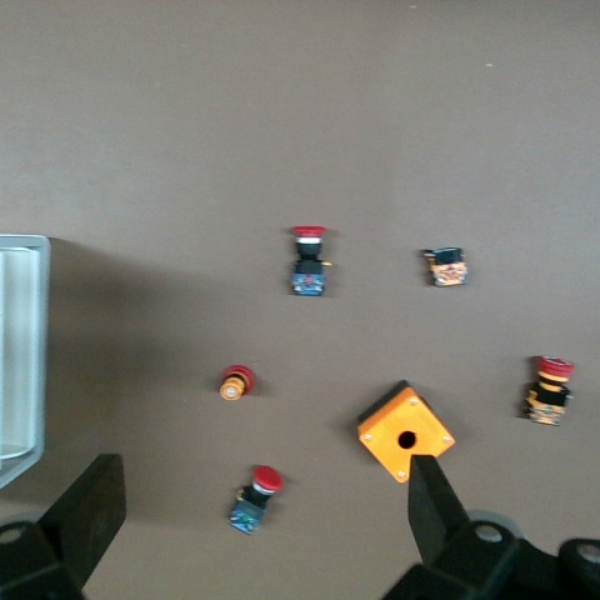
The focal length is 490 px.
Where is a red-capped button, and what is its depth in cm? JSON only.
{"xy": [266, 478], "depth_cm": 58.6}
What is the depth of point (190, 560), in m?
0.63
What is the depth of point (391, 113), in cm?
54.2
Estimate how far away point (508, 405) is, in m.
0.58
